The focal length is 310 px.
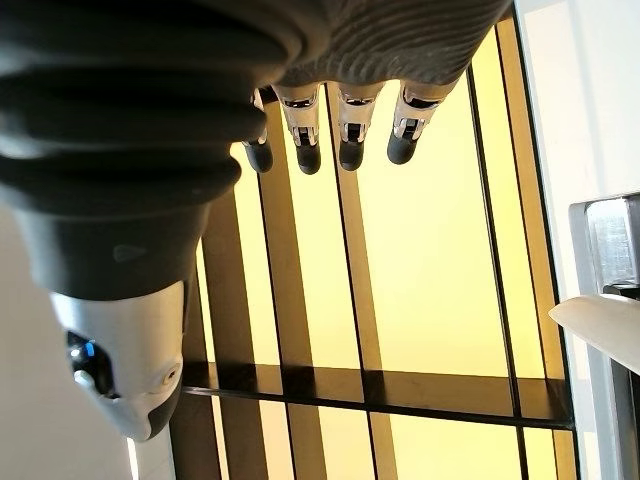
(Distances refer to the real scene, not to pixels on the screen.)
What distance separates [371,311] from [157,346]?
0.77 meters

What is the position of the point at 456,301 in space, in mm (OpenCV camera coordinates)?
(352, 107, 736)

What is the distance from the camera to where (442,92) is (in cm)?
10.1

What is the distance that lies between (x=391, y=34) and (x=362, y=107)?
0.06 m

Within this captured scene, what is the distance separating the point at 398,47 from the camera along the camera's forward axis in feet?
0.24

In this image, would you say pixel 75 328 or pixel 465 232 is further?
pixel 465 232

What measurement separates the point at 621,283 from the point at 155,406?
1.506 feet

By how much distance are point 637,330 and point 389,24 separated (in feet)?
0.51

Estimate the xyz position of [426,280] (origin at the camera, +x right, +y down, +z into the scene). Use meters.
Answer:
(0.291, 0.060, 0.756)

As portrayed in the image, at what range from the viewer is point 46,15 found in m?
0.04

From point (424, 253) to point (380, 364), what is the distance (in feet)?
0.99

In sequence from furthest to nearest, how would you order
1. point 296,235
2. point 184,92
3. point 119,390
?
point 296,235, point 119,390, point 184,92

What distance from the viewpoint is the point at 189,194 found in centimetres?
5.7

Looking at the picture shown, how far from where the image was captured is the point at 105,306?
0.06m

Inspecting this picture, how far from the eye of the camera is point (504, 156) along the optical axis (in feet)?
2.26

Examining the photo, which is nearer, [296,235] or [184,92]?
[184,92]

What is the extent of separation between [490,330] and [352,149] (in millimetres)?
711

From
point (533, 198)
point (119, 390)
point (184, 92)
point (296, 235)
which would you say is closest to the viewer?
point (184, 92)

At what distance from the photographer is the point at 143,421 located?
0.257 feet

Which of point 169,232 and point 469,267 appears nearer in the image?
point 169,232

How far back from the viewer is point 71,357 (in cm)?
6.7

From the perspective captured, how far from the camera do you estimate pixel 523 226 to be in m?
0.68

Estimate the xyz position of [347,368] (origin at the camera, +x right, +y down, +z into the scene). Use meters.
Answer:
(0.111, 0.294, 0.821)
